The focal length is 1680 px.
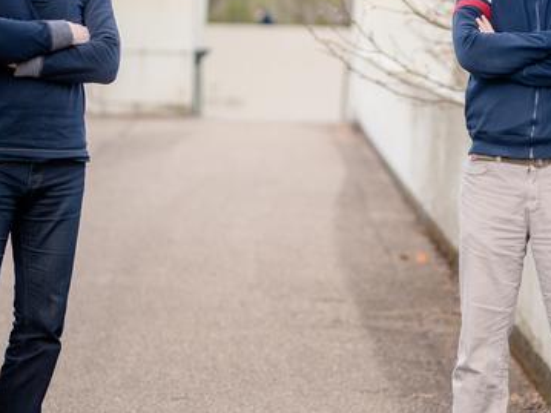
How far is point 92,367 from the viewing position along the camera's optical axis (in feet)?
25.6

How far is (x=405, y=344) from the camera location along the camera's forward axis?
8.51m

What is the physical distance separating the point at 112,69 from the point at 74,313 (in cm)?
386

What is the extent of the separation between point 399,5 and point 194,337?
271 inches

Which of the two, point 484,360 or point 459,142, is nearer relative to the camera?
point 484,360

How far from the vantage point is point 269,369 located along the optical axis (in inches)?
308

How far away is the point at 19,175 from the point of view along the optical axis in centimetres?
524

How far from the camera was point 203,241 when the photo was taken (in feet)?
39.5

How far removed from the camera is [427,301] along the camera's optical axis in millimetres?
9837

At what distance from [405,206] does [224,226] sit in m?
2.31

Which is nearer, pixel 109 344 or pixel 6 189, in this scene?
pixel 6 189

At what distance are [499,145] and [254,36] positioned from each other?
32.5 metres

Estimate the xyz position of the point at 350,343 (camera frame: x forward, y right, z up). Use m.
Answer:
(8.51, 0.38, -0.69)

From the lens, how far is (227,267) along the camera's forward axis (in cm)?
1092

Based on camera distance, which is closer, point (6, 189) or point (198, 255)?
point (6, 189)

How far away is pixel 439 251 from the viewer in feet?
38.6

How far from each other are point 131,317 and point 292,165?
9.11 metres

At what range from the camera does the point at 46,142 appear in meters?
5.26

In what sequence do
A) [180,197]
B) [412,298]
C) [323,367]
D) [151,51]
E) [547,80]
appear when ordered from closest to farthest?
[547,80] → [323,367] → [412,298] → [180,197] → [151,51]

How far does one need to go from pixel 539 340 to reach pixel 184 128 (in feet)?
51.2

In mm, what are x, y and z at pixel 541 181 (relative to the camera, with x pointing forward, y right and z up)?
(5304, 843, 77)

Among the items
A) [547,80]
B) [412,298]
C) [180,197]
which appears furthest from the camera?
[180,197]

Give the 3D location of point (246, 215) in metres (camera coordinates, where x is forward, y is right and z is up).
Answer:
(13.61, -0.23, -0.07)
